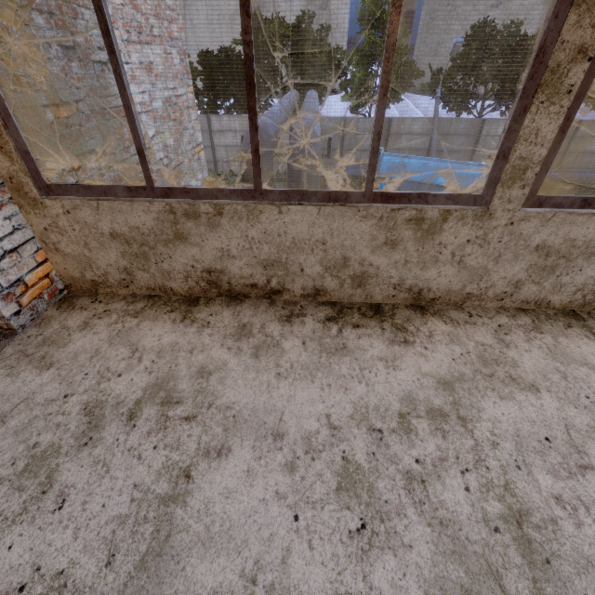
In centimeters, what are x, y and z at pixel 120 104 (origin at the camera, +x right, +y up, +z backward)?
(-187, 204, -315)

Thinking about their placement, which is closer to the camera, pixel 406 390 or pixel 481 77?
pixel 406 390

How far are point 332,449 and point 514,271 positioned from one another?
1860mm

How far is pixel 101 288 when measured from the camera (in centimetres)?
250

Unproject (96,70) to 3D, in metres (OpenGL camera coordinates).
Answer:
(-1.88, 2.13, -2.78)

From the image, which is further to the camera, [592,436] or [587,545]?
[592,436]

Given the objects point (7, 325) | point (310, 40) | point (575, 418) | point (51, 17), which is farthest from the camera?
point (310, 40)

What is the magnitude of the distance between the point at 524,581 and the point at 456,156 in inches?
928

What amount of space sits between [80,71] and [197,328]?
2.52m

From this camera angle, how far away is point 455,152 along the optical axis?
64.8ft

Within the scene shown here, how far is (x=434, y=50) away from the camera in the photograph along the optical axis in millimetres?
76562

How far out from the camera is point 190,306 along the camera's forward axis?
240 centimetres

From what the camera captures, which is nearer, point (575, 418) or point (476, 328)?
point (575, 418)

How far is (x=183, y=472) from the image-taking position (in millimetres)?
1417

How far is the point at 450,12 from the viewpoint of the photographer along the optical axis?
70.6m

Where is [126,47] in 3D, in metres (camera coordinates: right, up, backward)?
(-1.85, 2.70, -3.22)

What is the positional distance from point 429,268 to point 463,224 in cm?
37

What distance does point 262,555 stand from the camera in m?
1.18

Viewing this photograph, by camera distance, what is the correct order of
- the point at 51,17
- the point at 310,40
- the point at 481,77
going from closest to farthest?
the point at 51,17 < the point at 310,40 < the point at 481,77

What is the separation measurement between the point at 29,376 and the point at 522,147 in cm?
326

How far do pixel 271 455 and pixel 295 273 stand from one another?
1281 millimetres

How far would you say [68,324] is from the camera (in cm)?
222

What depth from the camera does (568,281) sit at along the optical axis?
2230mm
